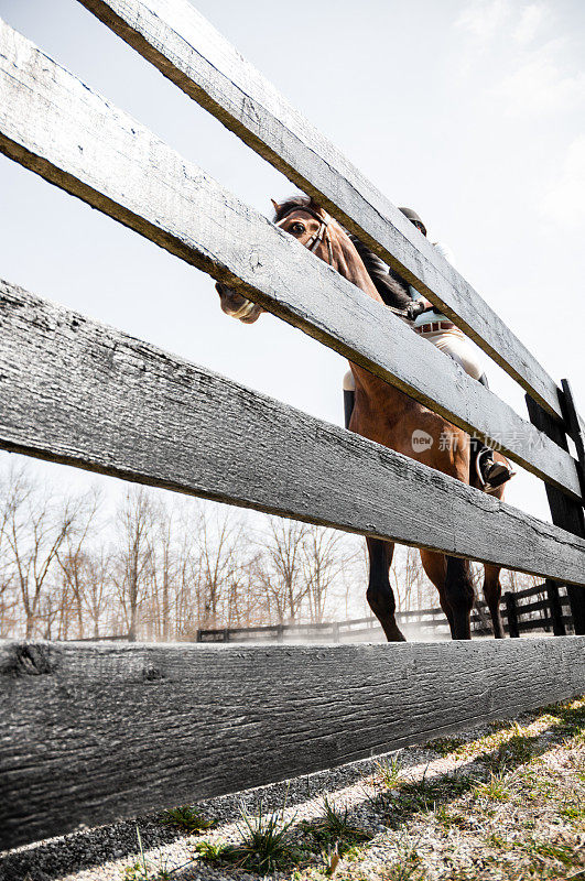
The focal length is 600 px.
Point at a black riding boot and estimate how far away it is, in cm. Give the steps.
Pixel: (486, 461)
Opposite edges: (481, 373), (490, 491)
Size in the image = √((490 - 481)² + (491 - 373)²) = 118 px
True size ≈ 53.4 cm
Distance from the camera = focal length × true size / size in the image = 600 × 53.4 / 118 = 271.5 cm
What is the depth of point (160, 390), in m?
0.933
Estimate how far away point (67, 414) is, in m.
0.861
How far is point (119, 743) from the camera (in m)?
0.845
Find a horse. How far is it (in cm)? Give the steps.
Pixel: (388, 431)
Opposite edges: (295, 196), (467, 639)
Size in the image = √((467 - 295)² + (639 - 196)²) = 475 px
True size ≈ 184.4 cm
Distance from the camera = focal length × true size / size in the image = 600 × 184.4 / 475 = 232.9 cm
